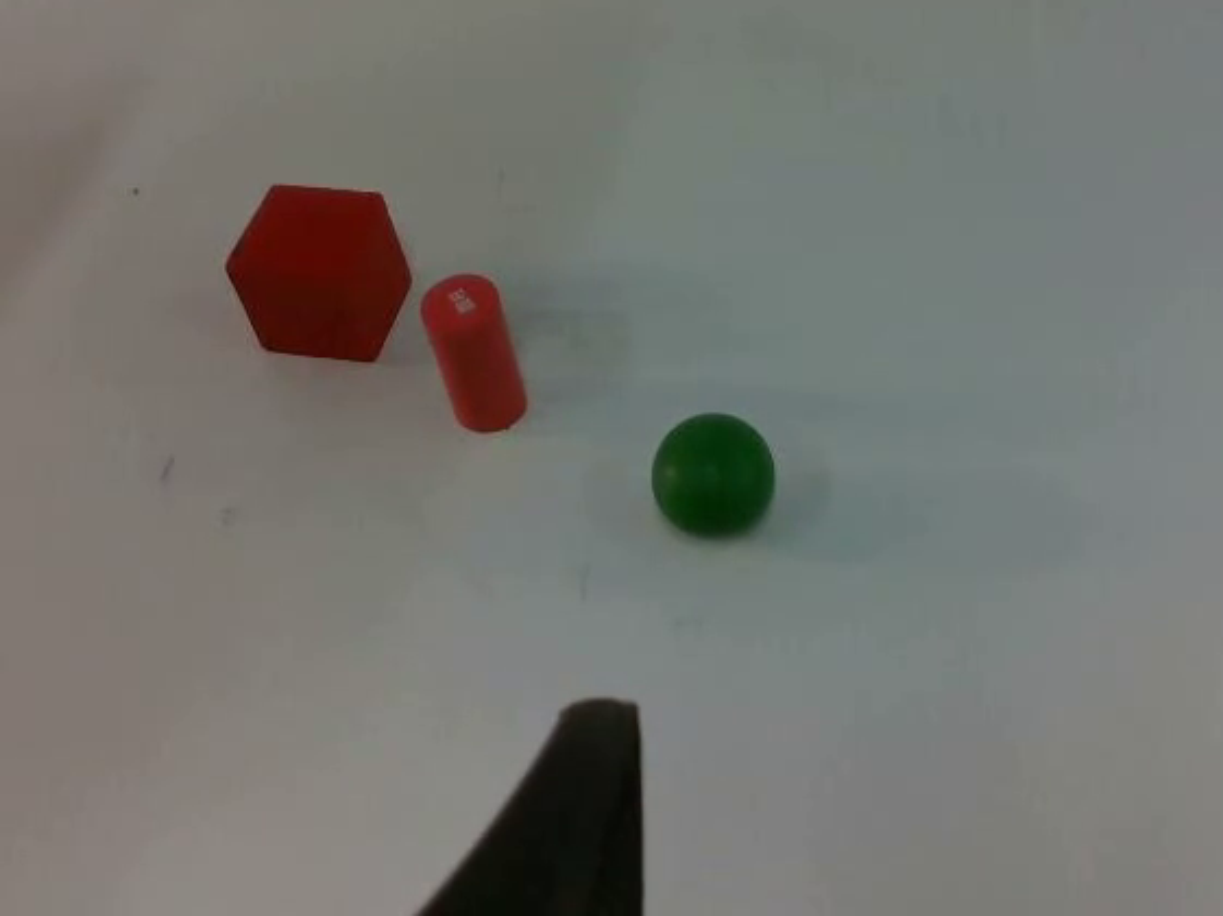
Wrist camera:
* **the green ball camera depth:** 17.8 in
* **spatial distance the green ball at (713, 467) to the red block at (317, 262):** 7.0 in
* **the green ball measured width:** 1.7 in
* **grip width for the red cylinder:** 1.1 in
